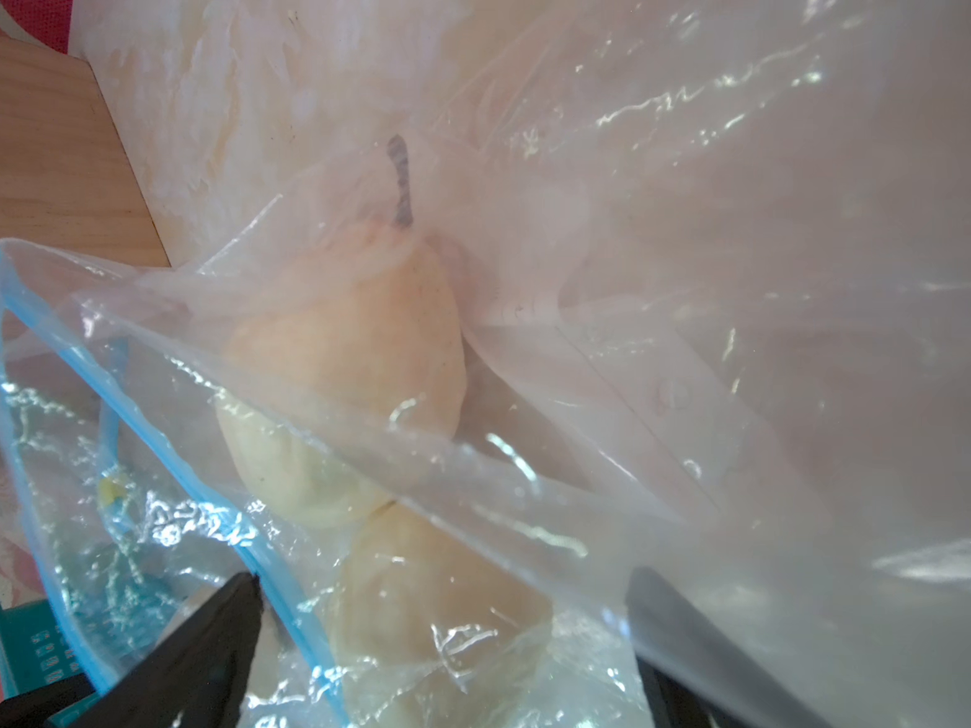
Operator: The zip-top bag near [678, 290] — how far ahead of the fingertips along the approach axis? No need to be exact.
Robot: approximately 43 mm
Operator: In the camera's picture, would you move the gripper up or down to point at the zip-top bag near [678, 290]?
Robot: up
